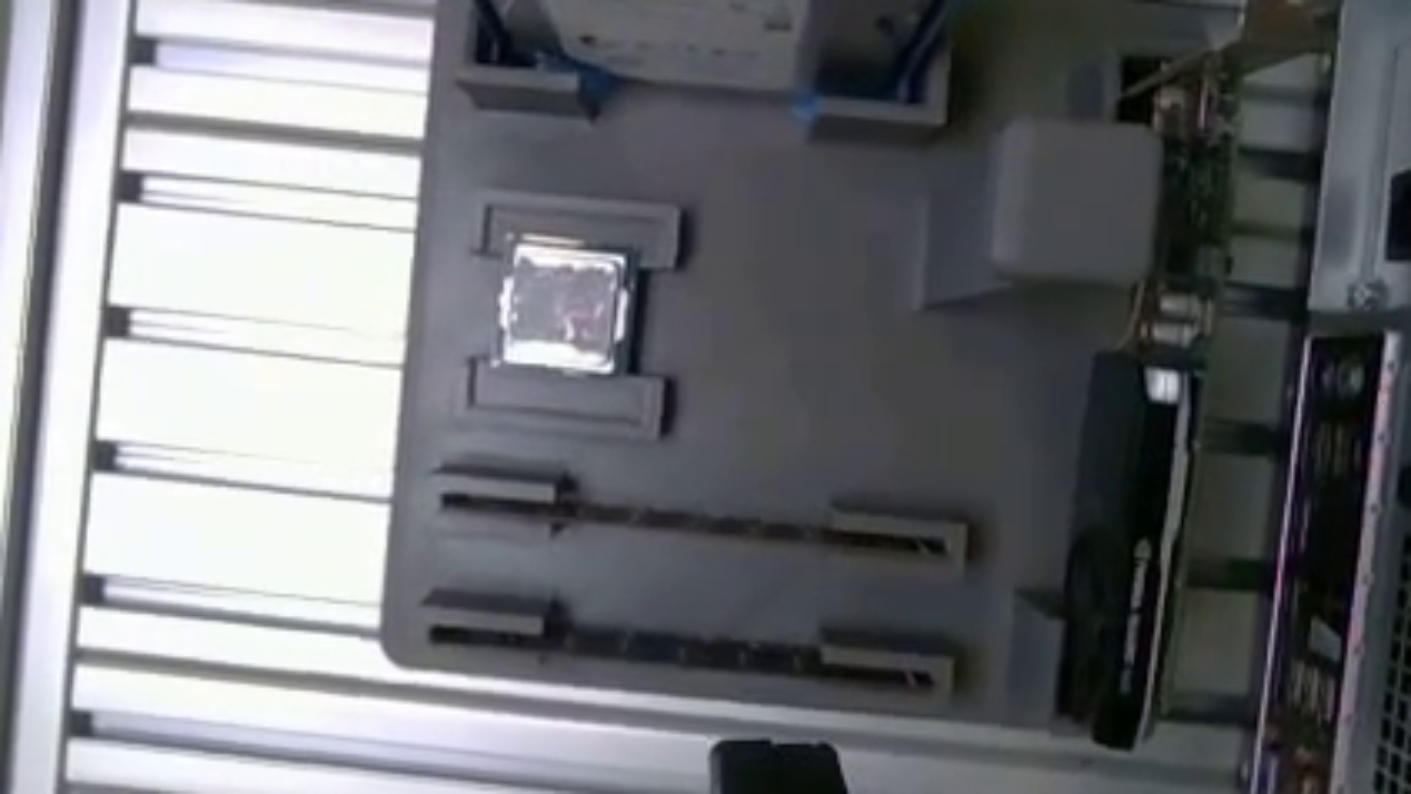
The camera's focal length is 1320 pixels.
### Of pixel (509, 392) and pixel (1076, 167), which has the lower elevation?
Pixel (509, 392)

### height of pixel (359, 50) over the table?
Approximately 0.000 metres

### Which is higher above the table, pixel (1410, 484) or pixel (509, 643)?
Pixel (1410, 484)

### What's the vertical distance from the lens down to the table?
Approximately 0.377 metres

